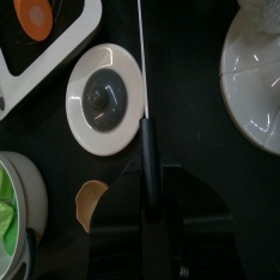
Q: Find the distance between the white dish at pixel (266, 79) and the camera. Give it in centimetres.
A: 16.0 centimetres
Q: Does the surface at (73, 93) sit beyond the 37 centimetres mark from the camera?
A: no
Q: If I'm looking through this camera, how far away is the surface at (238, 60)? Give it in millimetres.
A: 167 millimetres
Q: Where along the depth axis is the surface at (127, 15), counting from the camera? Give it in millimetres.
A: 206 millimetres
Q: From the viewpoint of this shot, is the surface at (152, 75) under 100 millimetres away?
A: no
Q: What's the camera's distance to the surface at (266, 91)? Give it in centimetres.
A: 15.9 centimetres
